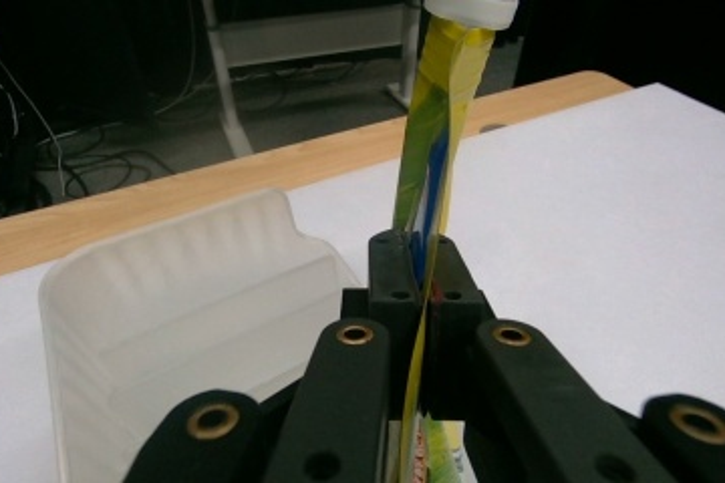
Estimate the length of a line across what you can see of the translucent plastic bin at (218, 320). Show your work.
Actual size ≈ 15.3 cm
Opposite edges: (51, 392), (319, 240)
Size in the image = √((319 − 51)² + (392 − 240)²) = 308 px
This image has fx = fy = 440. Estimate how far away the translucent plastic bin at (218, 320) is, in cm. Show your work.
Depth = focal length × actual size ÷ size in the image = 440 × 15.3 ÷ 308 = 21.9 cm
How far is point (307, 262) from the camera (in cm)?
26.6
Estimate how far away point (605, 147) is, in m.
0.445
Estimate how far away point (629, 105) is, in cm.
51.0
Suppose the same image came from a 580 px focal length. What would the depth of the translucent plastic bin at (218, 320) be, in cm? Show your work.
Depth = focal length × actual size ÷ size in the image = 580 × 15.3 ÷ 308 = 28.8 cm
